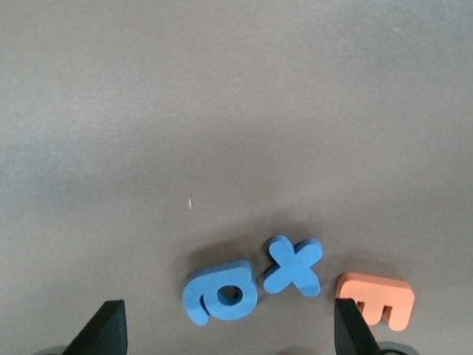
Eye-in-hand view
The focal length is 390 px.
Q1. Align with the blue holed letter located at 207,299: left or right?
A1. left

